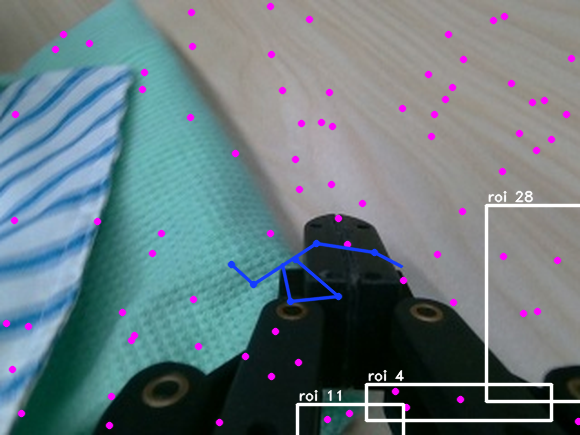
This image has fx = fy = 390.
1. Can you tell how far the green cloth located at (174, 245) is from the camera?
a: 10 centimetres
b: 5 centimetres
a
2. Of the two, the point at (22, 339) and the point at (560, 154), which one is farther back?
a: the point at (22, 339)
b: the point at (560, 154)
b
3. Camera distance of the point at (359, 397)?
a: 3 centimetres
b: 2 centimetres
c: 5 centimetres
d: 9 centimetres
d
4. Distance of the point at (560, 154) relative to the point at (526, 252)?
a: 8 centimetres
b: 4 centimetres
b
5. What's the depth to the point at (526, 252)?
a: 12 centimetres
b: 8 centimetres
a
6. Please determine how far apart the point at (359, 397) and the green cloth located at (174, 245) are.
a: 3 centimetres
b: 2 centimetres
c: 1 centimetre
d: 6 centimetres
d
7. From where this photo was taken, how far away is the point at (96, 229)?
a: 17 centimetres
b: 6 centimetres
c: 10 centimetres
c
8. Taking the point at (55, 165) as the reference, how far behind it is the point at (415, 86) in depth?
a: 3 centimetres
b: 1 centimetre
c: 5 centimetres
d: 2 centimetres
a
